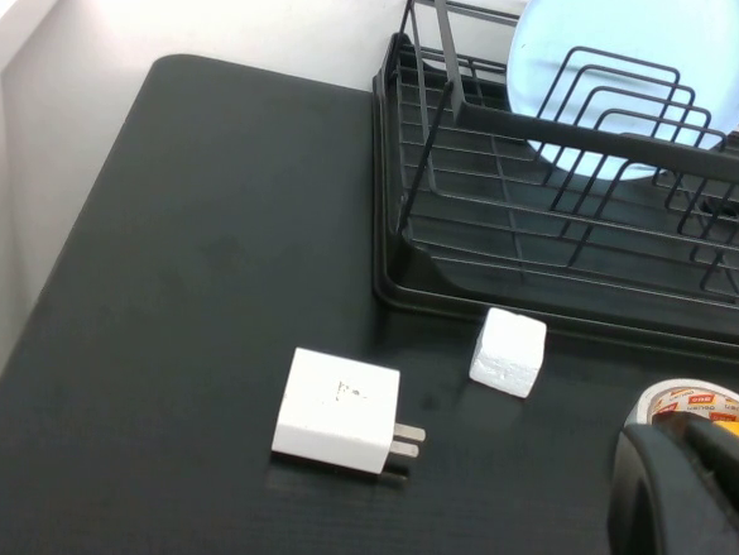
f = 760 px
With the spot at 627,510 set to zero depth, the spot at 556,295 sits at 37.5 cm.
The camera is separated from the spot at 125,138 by 54.9 cm.
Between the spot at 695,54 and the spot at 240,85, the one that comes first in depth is the spot at 695,54.
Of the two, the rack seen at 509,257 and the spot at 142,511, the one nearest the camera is the spot at 142,511.
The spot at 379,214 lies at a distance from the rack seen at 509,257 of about 9.4 cm.
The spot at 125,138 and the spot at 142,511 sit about 30.7 cm from each other.
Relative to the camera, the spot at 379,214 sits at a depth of 52.2 cm.
